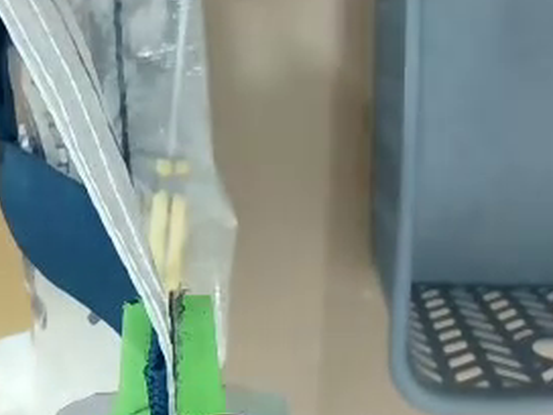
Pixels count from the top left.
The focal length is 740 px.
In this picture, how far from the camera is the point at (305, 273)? 37.2 cm
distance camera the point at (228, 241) 36.0 cm
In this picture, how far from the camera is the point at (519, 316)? 33.0 cm
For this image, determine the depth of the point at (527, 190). 36.6 cm
